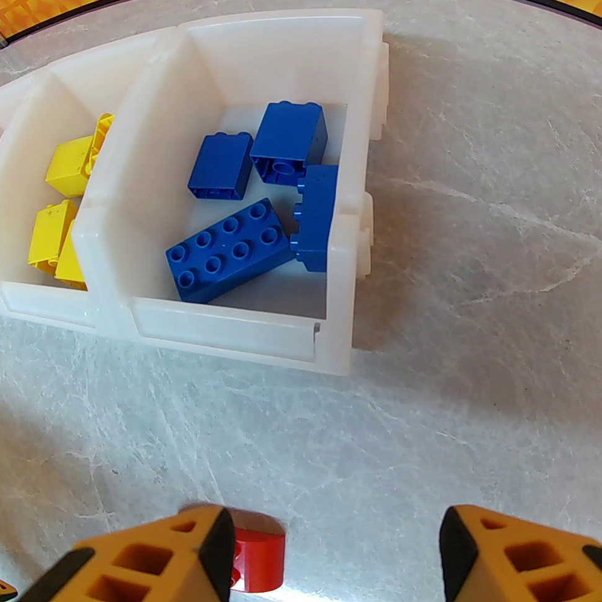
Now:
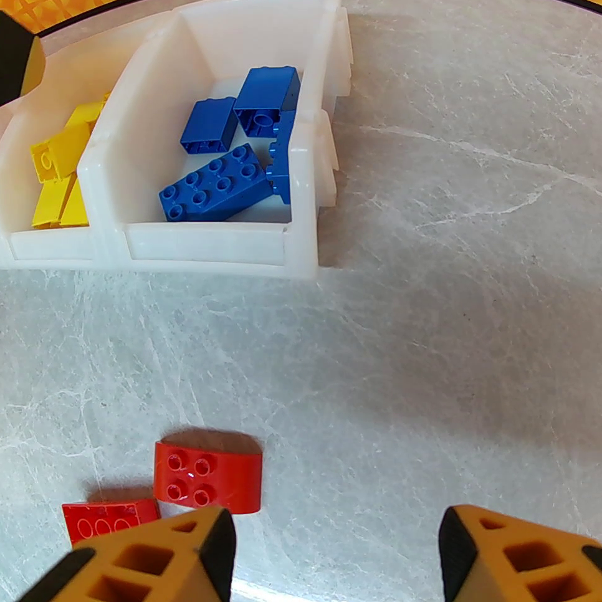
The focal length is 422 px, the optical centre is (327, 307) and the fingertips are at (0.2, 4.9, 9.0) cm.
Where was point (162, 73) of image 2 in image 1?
[167, 108]
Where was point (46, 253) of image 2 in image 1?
[42, 310]
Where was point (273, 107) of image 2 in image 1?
[297, 158]
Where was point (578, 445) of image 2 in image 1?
[588, 526]
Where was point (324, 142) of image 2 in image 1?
[368, 235]
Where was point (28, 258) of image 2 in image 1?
[23, 312]
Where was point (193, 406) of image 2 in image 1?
[212, 484]
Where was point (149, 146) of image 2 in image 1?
[153, 199]
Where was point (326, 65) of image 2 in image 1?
[370, 126]
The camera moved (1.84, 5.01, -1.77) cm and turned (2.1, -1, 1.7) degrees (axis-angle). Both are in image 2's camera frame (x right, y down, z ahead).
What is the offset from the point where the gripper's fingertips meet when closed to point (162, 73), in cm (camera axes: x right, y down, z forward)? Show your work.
Match in image 1: (167, 108)
Lens distortion: too large to triangulate
Depth by eye ≈ 21.3 cm
Right of the camera ≈ -10.3 cm
Down from the camera ≈ -14.5 cm
From the fingertips = (right, down, depth) - fingertips = (-10.3, -14.5, 21.3) - (0.2, 4.9, 9.0) = (-10.5, -19.4, 12.3) cm
Between the fingers? no
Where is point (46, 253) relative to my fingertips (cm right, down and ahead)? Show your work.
Match in image 1: (42, 310)
Lens distortion: too large to triangulate
Depth by eye ≈ 22.4 cm
Right of the camera ≈ -18.4 cm
Down from the camera ≈ -3.5 cm
From the fingertips = (right, down, depth) - fingertips = (-18.4, -3.5, 22.4) - (0.2, 4.9, 9.0) = (-18.6, -8.4, 13.4) cm
Between the fingers? no
